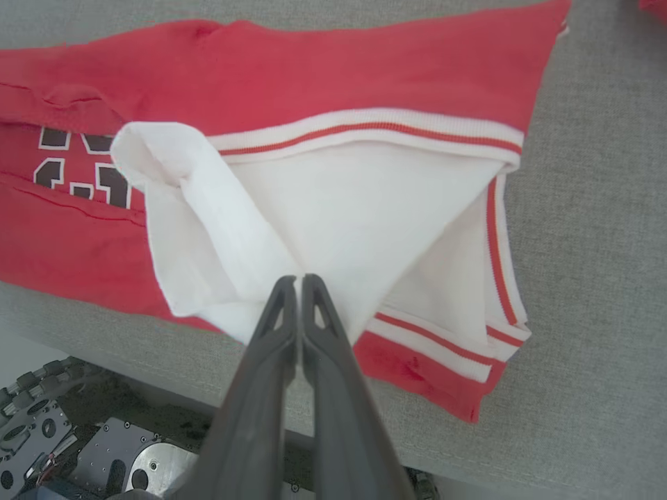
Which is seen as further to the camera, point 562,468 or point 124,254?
point 124,254

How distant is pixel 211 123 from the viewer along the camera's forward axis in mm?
177

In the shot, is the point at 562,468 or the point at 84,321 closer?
the point at 562,468

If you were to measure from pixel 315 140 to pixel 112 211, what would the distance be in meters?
0.13

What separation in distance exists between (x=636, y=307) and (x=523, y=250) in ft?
0.17

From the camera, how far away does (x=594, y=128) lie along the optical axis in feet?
0.52

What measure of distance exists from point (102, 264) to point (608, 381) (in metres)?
0.26

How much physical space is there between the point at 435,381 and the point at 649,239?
111mm

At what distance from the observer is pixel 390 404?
0.570 ft

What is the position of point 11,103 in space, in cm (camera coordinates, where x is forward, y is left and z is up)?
(19.2, 20.1, 9.2)

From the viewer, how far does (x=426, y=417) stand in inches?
6.64

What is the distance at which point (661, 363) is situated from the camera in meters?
0.15

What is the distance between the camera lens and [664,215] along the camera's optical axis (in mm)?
150

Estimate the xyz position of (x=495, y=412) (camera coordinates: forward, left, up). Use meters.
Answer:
(0.162, -0.074, -0.075)

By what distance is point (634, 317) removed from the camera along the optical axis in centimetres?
15.2

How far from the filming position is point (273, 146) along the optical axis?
6.60 inches

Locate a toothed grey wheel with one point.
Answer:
[5,424]
